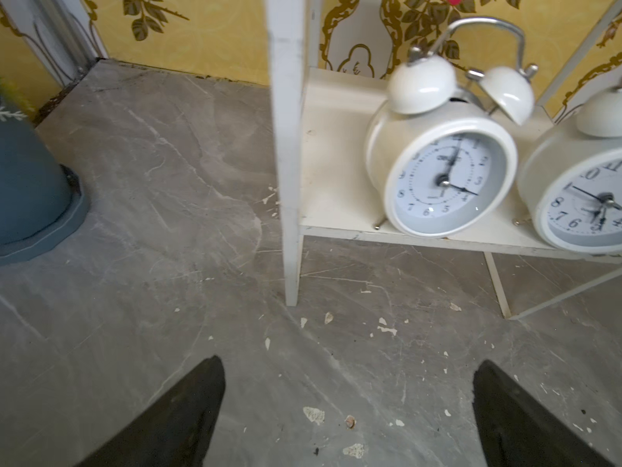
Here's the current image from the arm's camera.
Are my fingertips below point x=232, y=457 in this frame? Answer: no
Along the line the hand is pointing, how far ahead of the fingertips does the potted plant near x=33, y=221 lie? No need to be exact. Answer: 20 cm
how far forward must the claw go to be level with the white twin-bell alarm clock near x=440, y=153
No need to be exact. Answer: 8 cm
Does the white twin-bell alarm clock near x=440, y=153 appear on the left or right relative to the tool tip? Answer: right
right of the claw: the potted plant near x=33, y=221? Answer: no
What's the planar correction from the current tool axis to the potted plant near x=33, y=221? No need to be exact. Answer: left: 34 cm; down: 4 cm
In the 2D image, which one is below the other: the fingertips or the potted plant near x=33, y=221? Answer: the fingertips
